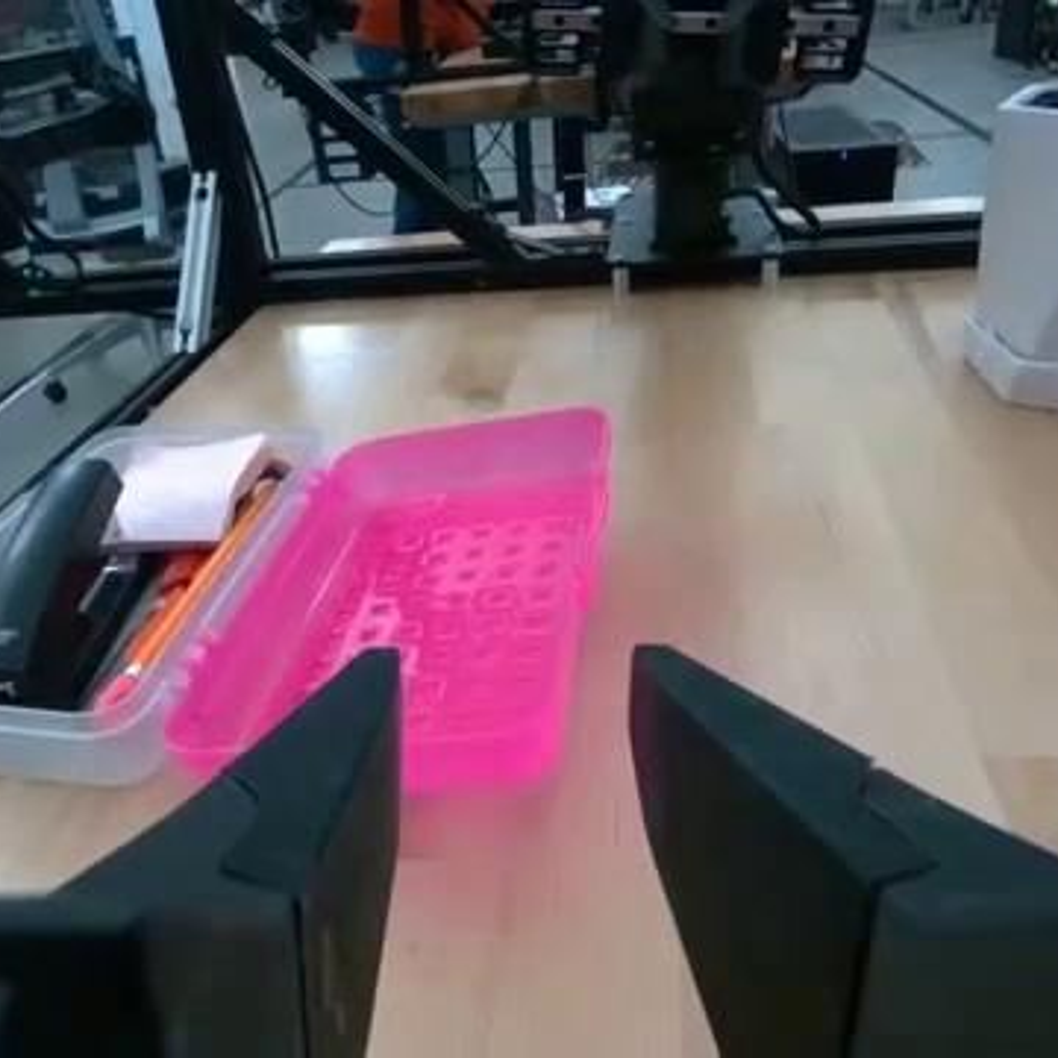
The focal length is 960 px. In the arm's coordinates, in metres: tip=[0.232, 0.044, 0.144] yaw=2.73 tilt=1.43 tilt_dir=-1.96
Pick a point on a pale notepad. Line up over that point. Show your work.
Pale notepad: pixel (189, 480)
Where the gripper would land: below the image
Gap right in the image ≈ -0.152 m
Gap up in the image ≈ 0.323 m
Image right, in the arm's axes = (cos(yaw), sin(yaw)) = (cos(2.73), sin(2.73)) = (-0.916, 0.400)
Image up, in the arm's axes = (-sin(yaw), cos(yaw)) = (-0.400, -0.916)
Move = gap right * image right + gap up * image up = -0.152 * (-0.916, 0.400) + 0.323 * (-0.400, -0.916) = (0.010, -0.357) m
Target = tip + move = (0.232, 0.044) + (0.010, -0.357) = (0.242, -0.313) m
Distance to move = sqrt(0.010^2 + (-0.357)^2) = 0.357 m
Lined up before moving (within 0.02 m)? 0.357 >= 0.02, so no
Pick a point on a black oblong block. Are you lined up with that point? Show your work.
Black oblong block: pixel (51, 589)
Where the gripper would land: below the image
Gap right in the image ≈ -0.179 m
Gap up in the image ≈ 0.221 m
Image right, in the arm's axes = (cos(yaw), sin(yaw)) = (cos(2.73), sin(2.73)) = (-0.916, 0.400)
Image up, in the arm's axes = (-sin(yaw), cos(yaw)) = (-0.400, -0.916)
Move = gap right * image right + gap up * image up = -0.179 * (-0.916, 0.400) + 0.221 * (-0.400, -0.916) = (0.076, -0.274) m
Target = tip + move = (0.232, 0.044) + (0.076, -0.274) = (0.308, -0.230) m
Distance to move = sqrt(0.076^2 + (-0.274)^2) = 0.284 m
Lined up (within 0.02 m)? 0.284 >= 0.02, so no
